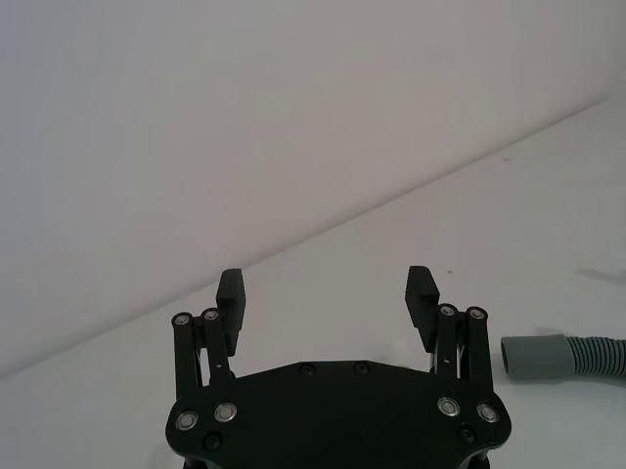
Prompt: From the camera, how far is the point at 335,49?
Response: 38.1 cm

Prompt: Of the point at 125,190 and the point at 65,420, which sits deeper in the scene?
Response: The point at 125,190

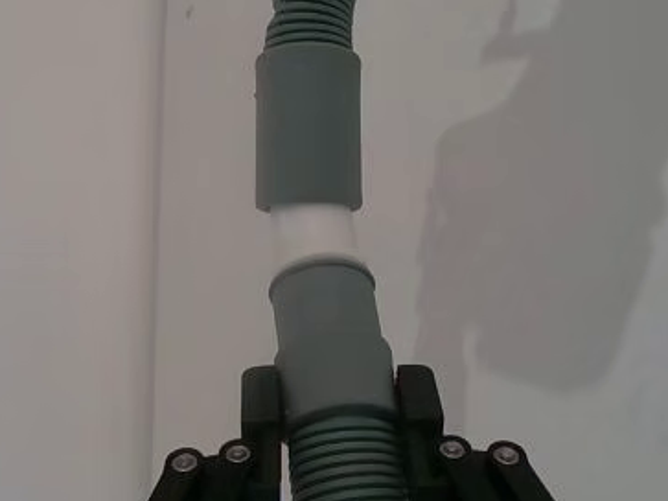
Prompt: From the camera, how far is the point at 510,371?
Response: 23.1 cm

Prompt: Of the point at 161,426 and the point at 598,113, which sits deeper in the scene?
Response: The point at 161,426

